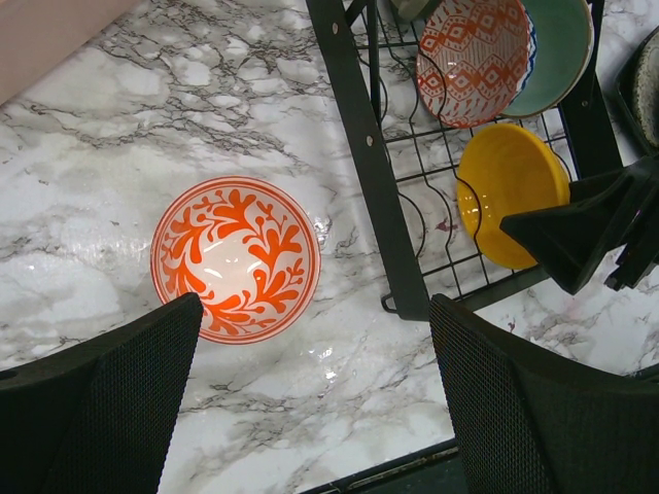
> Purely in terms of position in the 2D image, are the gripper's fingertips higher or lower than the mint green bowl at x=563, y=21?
lower
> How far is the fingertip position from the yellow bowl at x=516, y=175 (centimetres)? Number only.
29.0
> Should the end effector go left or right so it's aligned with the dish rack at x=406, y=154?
right
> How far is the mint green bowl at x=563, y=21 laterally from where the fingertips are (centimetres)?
right 20.9
